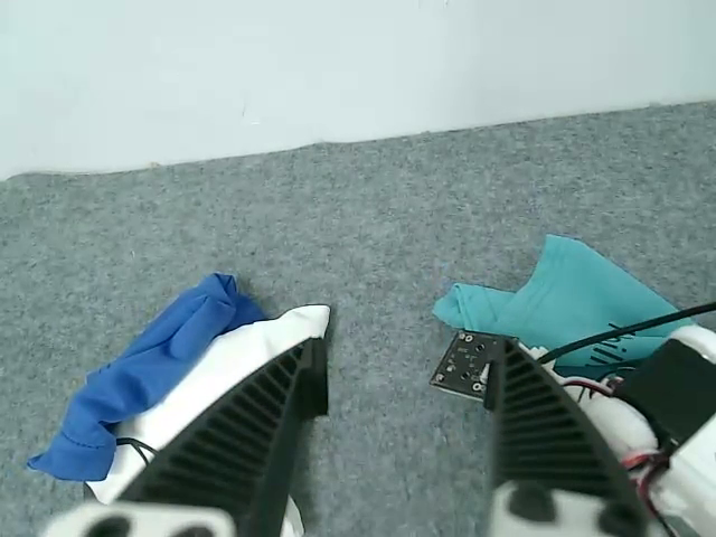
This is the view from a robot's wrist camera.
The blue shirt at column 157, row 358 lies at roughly 33.8 centimetres from the camera.
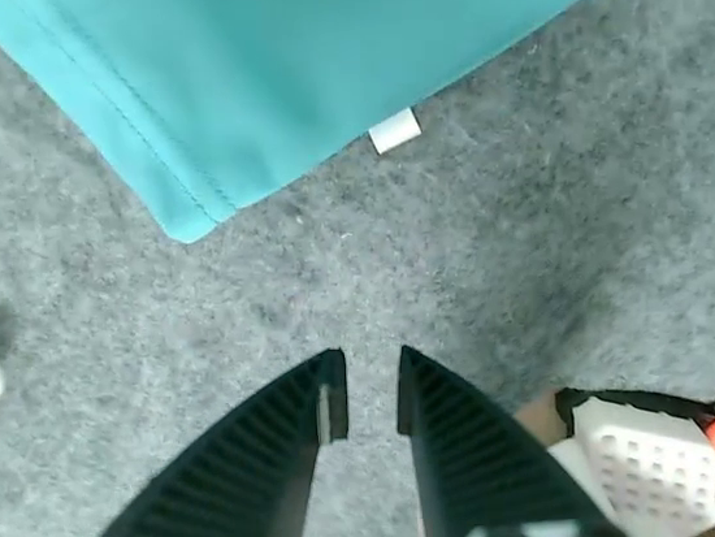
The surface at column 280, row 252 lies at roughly 18.7 centimetres from the camera.
